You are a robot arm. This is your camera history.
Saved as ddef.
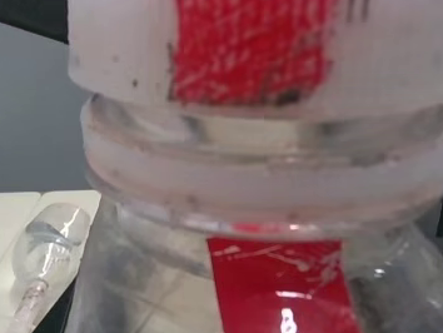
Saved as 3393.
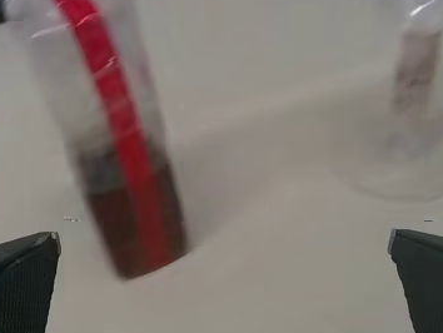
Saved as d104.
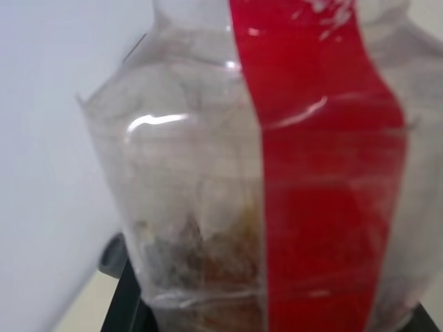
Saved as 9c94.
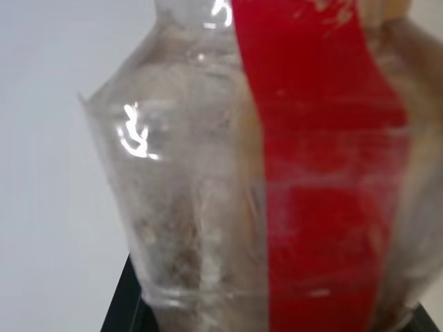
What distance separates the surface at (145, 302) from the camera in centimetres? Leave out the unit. 6.3
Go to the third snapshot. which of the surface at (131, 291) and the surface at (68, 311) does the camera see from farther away surface at (68, 311)
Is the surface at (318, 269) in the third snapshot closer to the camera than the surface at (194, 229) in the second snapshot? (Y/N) Y
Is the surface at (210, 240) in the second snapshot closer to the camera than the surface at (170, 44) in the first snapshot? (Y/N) N
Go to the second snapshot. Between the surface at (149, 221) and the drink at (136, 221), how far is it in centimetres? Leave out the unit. 0.6
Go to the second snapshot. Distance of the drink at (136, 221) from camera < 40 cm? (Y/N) Y
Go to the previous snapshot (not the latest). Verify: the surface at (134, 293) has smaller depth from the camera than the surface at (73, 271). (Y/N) Y
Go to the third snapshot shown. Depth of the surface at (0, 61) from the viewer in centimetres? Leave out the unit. 39.4
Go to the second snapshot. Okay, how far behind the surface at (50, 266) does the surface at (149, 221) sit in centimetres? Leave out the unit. 12.3
